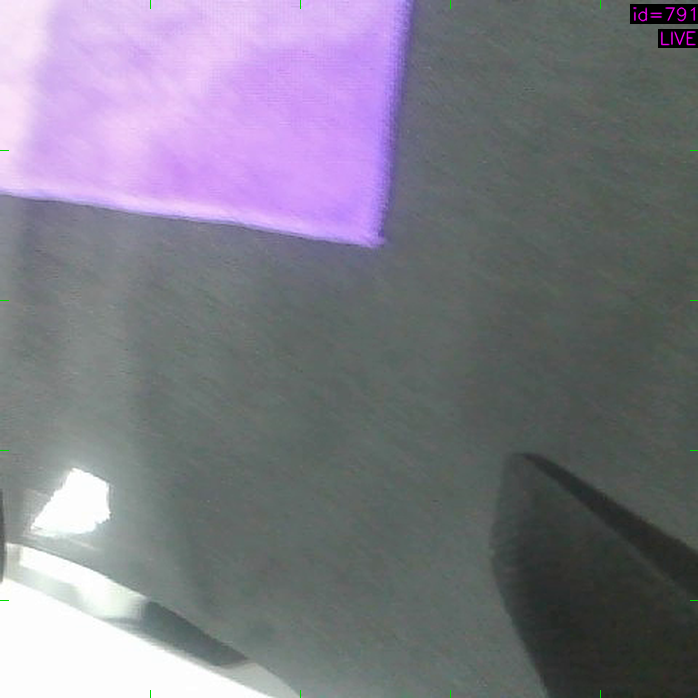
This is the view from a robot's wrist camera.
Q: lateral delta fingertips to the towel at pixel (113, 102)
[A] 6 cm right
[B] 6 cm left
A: B
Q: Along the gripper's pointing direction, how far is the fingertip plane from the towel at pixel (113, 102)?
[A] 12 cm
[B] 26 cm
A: B
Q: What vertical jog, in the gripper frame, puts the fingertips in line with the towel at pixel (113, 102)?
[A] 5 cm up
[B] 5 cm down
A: A
